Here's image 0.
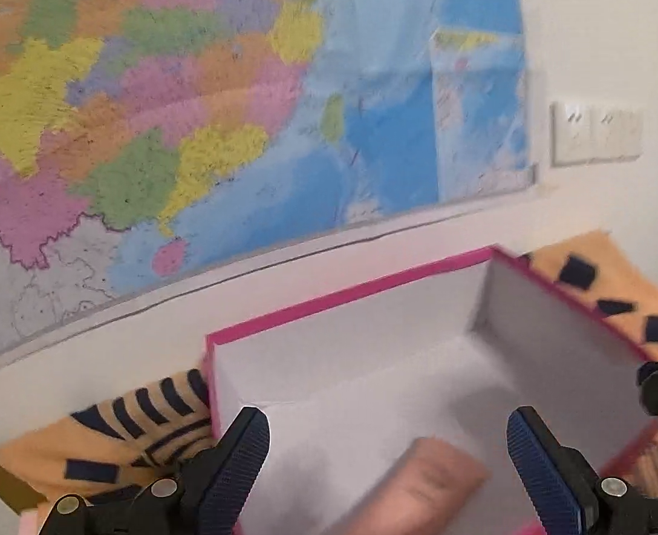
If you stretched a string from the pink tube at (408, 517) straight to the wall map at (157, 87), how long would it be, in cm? approximately 37.9cm
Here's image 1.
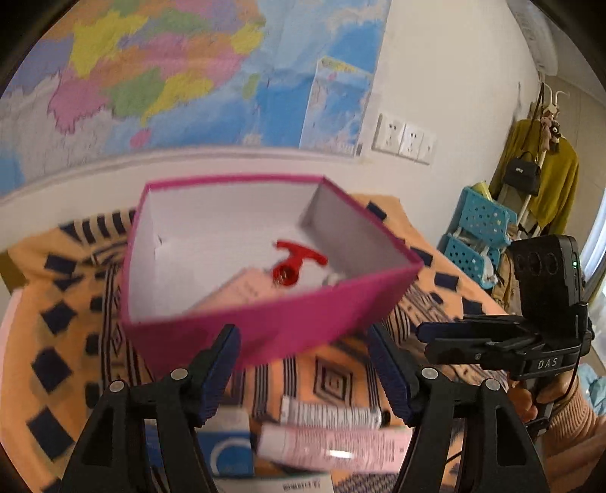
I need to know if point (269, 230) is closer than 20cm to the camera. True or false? false
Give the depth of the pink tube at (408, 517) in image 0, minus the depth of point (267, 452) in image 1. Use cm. 7.3cm
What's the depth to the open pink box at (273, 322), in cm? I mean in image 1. approximately 17.6cm
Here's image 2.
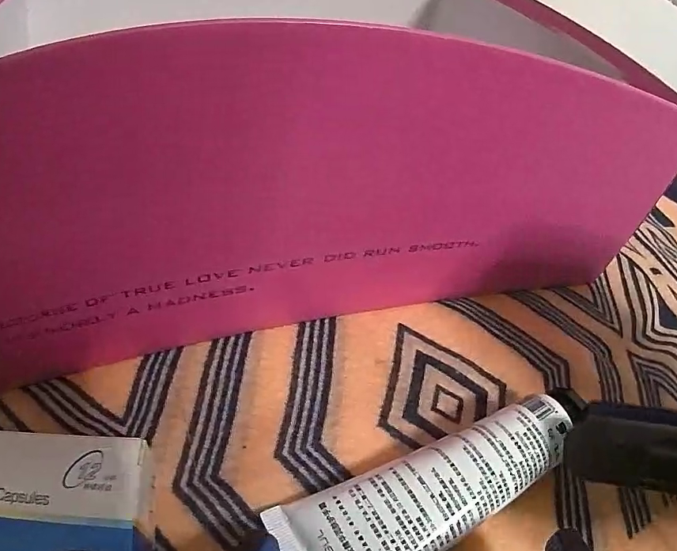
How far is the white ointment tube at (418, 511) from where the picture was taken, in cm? approximately 11.1cm
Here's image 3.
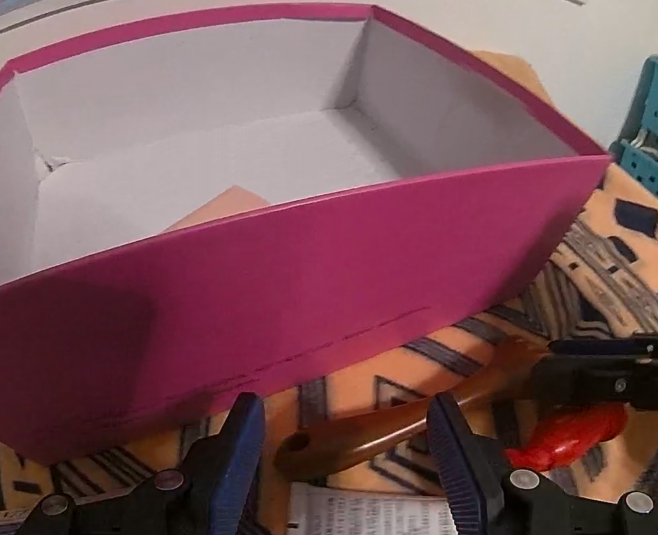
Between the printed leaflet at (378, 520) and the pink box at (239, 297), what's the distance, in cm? approximately 9.5cm
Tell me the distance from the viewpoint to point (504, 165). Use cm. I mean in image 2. approximately 14.8cm
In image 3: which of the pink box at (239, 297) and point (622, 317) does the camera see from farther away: point (622, 317)
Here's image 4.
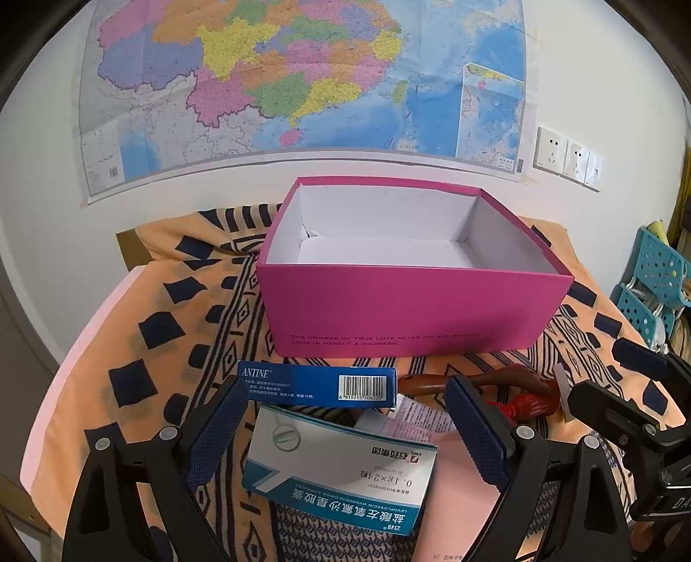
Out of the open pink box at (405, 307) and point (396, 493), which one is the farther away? the open pink box at (405, 307)
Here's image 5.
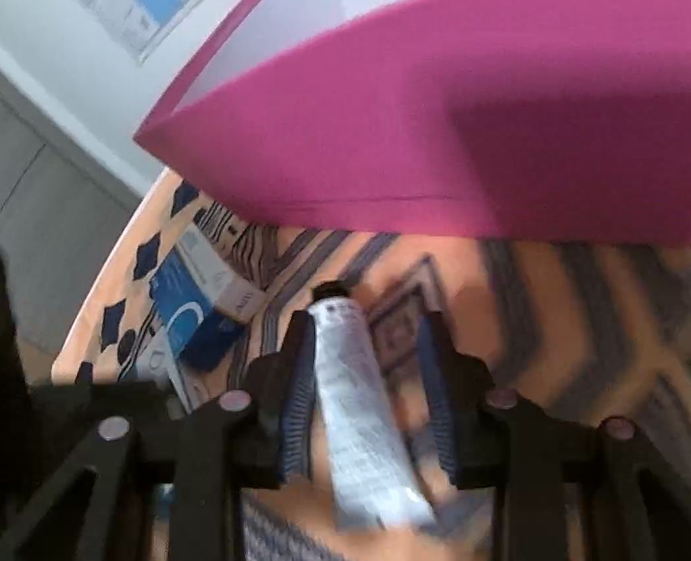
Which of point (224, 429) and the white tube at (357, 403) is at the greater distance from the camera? the white tube at (357, 403)
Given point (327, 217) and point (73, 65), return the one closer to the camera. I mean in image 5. point (327, 217)
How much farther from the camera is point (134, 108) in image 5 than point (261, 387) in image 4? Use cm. 68.4cm
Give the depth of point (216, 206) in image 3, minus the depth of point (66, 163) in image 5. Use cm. -92.3cm
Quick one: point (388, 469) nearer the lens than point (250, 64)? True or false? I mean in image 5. true
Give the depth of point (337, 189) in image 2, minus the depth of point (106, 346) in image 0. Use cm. -18.4cm
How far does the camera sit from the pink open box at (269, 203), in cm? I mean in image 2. approximately 13.1cm
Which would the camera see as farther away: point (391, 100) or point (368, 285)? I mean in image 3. point (391, 100)
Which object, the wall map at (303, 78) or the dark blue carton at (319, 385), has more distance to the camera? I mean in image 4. the wall map
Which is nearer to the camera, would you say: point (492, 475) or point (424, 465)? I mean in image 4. point (492, 475)
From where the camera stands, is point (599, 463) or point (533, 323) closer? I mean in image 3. point (599, 463)
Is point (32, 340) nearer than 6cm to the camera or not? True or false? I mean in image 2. false
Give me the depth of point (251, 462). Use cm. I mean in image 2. approximately 13.1cm
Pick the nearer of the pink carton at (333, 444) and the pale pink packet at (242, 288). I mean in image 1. the pink carton
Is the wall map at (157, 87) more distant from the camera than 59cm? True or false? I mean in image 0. false
